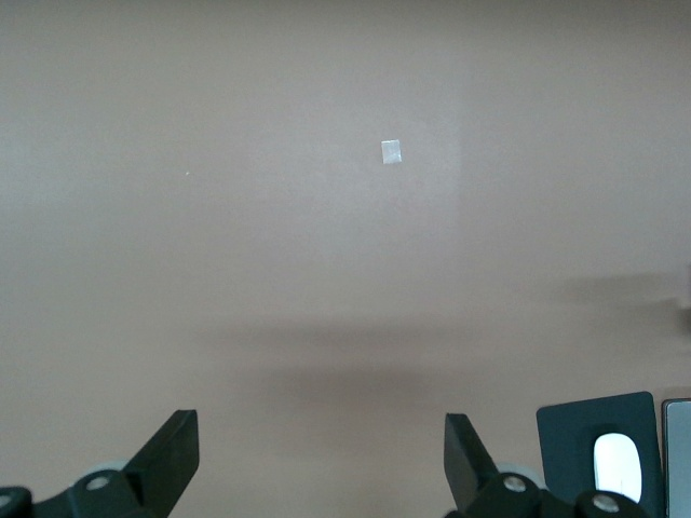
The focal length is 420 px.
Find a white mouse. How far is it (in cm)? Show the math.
Position in the image: (615, 452)
Opposite edges: (594, 467), (640, 467)
Apparent size = 640 - 594 = 46 px
Actual size: about 6.1 cm
Depth = focal length * actual size / apparent size = 420 * 6.1 / 46 = 55.7 cm
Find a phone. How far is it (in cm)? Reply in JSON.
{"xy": [675, 409], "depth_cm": 56.9}
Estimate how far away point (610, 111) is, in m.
0.545
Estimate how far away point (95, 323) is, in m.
0.588
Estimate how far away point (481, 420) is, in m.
0.585
